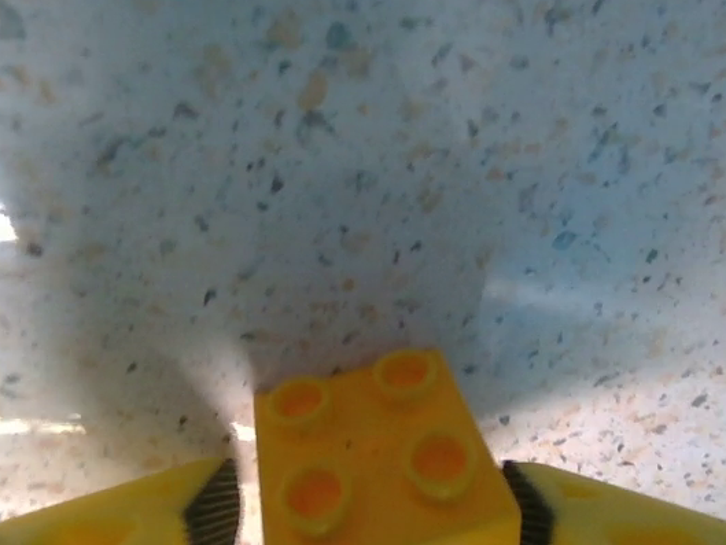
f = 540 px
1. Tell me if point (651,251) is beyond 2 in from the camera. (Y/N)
Y
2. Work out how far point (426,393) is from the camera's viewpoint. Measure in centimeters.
7.9 cm
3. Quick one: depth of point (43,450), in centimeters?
8.2 cm
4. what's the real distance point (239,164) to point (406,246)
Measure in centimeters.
2.6 cm
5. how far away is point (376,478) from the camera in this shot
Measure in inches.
2.8 in
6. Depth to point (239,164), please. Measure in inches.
2.6 in
